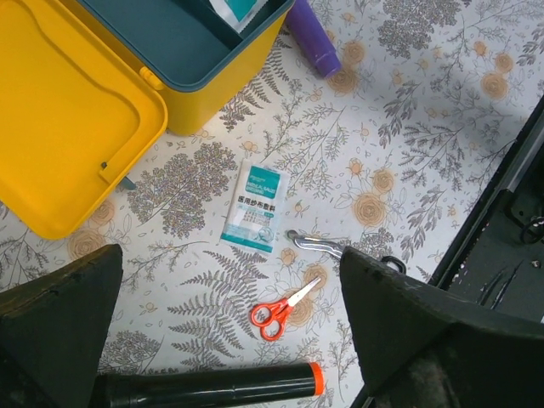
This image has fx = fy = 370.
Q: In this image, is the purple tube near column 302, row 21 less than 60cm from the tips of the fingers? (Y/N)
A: Y
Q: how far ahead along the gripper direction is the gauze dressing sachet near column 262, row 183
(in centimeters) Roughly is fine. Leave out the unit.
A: 21
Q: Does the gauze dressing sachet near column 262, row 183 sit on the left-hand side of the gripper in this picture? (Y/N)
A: N
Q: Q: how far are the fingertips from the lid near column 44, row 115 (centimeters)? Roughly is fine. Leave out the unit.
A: 27
